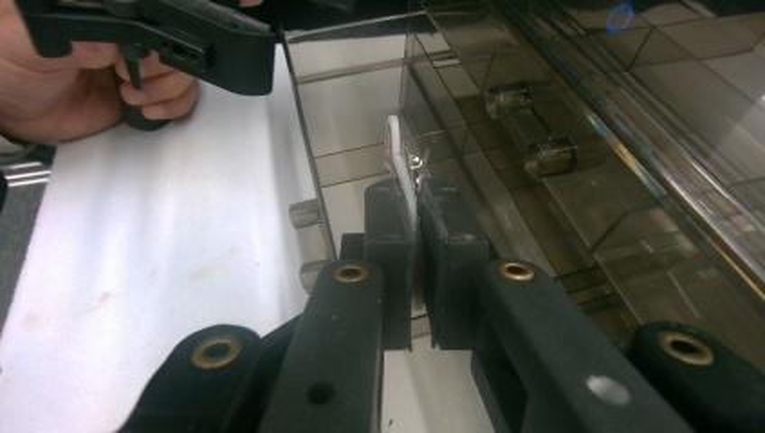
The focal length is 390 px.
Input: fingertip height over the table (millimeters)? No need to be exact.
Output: 68 millimeters
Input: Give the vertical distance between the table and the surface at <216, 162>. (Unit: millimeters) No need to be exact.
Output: 0 millimeters
